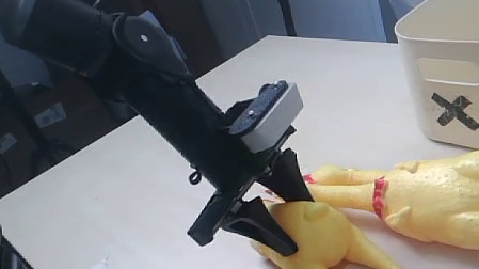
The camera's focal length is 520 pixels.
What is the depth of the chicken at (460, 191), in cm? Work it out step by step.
Actual span ≈ 8.4 cm
Edge pixels: (460, 156), (460, 247)
Apparent span = 247 - 156 = 91 px
Distance = focal length × actual span / apparent span = 520 × 8.4 / 91 = 48.0 cm
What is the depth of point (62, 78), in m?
2.13
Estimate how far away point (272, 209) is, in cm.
51.7
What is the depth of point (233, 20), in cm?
207.1
